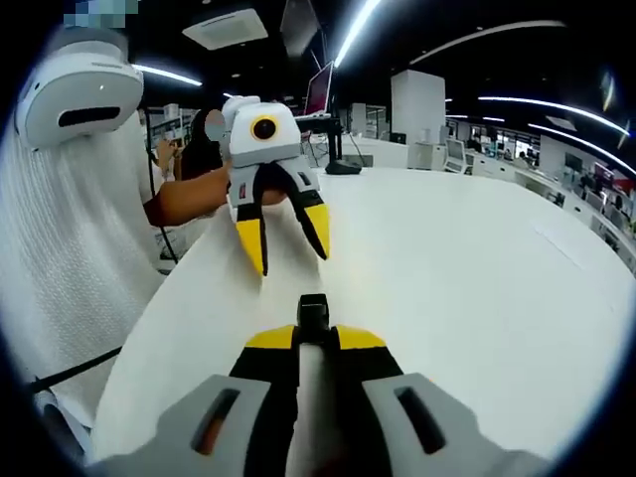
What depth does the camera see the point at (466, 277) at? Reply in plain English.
Along the camera's viewing axis, the point at (466, 277) is 161 mm out.
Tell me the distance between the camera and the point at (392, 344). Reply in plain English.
The point at (392, 344) appears at a camera distance of 116 mm.
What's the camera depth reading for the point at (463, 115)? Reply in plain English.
The distance from the camera to the point at (463, 115) is 3751 mm.
